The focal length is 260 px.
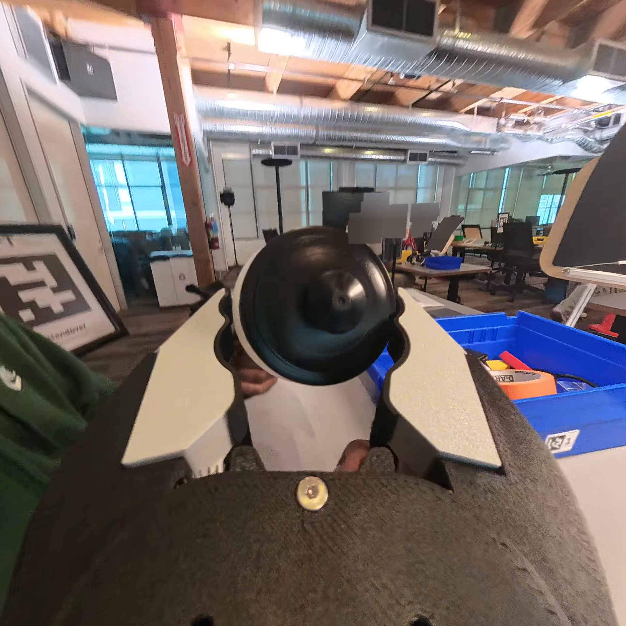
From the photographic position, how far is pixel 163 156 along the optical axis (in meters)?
4.507

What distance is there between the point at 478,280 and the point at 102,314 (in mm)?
5566

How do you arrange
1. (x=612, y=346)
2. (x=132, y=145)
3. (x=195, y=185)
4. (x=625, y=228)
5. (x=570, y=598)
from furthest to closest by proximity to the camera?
(x=132, y=145) > (x=195, y=185) > (x=625, y=228) > (x=612, y=346) > (x=570, y=598)

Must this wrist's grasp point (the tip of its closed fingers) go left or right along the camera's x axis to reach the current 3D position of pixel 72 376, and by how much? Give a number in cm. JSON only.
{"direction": "left", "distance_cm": 34.3}

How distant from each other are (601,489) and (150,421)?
41.2 centimetres

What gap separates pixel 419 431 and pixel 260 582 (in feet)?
0.146

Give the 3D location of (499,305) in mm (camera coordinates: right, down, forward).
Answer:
(2494, -93, 3503)

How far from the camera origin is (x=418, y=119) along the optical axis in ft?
15.630

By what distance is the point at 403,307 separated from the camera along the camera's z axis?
0.115 meters

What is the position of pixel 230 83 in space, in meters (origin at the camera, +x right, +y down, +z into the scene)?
(-1.364, -3.777, 4.319)

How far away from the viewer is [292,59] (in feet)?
12.168

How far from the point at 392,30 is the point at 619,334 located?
2.699 meters

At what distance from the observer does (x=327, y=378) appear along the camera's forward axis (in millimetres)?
111

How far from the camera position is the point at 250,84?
4365mm

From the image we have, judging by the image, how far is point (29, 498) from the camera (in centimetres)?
20.9

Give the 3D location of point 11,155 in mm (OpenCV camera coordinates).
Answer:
(-2530, -1319, 2202)

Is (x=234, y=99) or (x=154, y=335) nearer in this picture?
(x=154, y=335)

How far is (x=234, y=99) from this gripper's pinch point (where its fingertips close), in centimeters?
508.5

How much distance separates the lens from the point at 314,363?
0.351 feet

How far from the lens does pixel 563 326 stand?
15.52 inches

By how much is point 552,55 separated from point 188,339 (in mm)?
4589

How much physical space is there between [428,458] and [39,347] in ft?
1.676

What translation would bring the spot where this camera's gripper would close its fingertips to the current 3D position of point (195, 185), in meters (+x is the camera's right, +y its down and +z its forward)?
(-1.214, -1.308, 2.569)

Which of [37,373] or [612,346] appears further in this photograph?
[612,346]

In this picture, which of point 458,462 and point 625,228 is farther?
point 625,228

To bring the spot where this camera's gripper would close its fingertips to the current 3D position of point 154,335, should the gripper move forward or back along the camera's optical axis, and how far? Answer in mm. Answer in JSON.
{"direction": "forward", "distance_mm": 2790}

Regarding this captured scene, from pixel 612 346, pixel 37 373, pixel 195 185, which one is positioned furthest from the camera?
pixel 195 185
